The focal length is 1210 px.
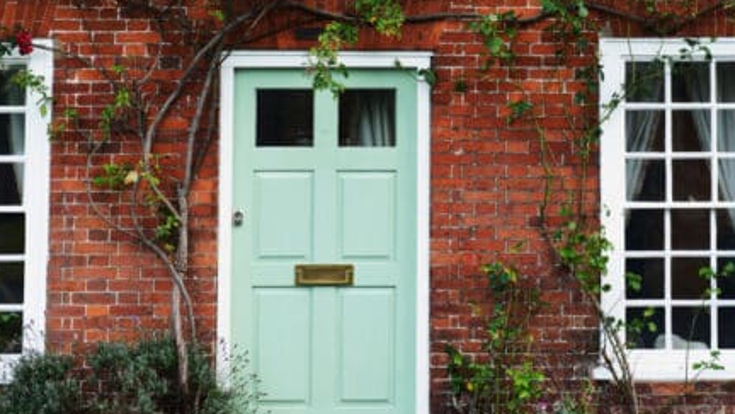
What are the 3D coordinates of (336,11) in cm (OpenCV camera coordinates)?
(-20, -127, 783)

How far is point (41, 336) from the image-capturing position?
7.58m

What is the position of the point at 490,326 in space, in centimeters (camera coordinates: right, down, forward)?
(77, 75, 758)

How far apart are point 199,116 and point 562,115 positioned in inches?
91.7

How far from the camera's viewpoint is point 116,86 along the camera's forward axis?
25.2ft

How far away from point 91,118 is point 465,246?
100 inches

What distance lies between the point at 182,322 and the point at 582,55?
3.09 metres

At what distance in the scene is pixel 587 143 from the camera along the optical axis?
7.72 meters

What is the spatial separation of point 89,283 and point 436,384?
7.56ft

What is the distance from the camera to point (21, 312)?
7666mm

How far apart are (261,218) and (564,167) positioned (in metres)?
1.98

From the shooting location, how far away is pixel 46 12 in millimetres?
7727

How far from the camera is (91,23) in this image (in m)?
7.76

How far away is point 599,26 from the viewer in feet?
25.8

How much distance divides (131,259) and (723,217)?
3867 millimetres

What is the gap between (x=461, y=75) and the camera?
784cm

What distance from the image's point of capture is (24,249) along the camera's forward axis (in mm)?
7692

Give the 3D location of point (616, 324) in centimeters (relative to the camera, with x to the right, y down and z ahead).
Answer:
(157, 74, 766)
